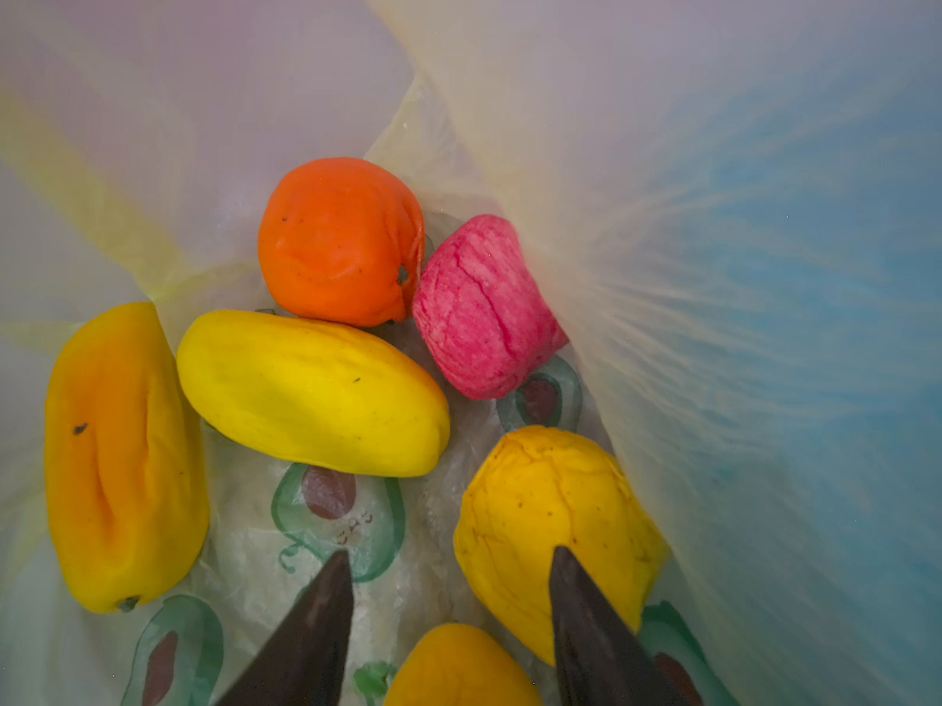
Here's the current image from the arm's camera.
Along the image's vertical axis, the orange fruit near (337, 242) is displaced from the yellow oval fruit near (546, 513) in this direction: up.
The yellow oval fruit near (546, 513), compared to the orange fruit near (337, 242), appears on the right side in the image.
